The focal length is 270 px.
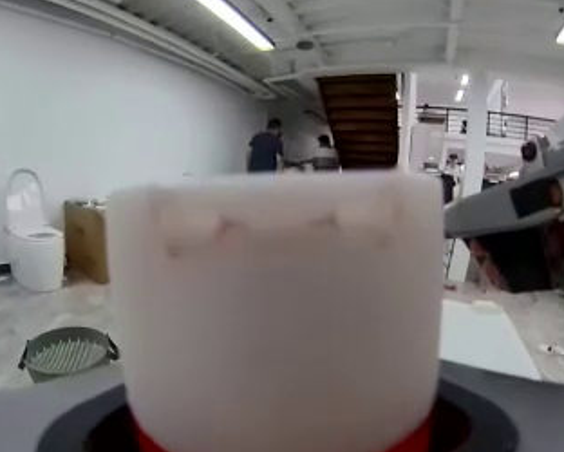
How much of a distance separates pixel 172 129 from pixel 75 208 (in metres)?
1.630

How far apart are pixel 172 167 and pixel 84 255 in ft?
5.410

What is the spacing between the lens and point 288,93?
431.5 cm

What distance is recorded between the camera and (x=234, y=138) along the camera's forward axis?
4321 mm

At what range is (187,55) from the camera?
2823 millimetres

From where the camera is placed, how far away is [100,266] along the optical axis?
2.004 meters

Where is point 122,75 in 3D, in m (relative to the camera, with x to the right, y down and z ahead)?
(-1.727, -1.633, 2.456)

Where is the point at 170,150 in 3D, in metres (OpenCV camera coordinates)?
(-1.414, -0.956, 3.249)

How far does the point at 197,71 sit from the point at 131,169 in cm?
169.4

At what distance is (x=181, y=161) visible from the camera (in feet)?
11.291

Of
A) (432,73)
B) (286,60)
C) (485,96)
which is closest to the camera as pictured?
(485,96)

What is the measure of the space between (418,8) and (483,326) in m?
2.806

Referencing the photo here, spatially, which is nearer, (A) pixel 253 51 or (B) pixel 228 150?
(A) pixel 253 51

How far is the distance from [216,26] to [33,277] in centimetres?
316.9

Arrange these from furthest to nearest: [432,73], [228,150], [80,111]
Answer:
[228,150]
[432,73]
[80,111]

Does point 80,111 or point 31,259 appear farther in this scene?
point 80,111

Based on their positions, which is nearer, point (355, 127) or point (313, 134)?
point (355, 127)

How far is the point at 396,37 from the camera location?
2662mm

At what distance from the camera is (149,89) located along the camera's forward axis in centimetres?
279.6

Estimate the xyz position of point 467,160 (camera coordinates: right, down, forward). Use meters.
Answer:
(2.131, -0.748, 2.751)

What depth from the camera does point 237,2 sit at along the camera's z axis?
2.272 meters

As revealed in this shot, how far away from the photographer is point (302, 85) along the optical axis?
13.930 feet

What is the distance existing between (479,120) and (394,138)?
1.721m
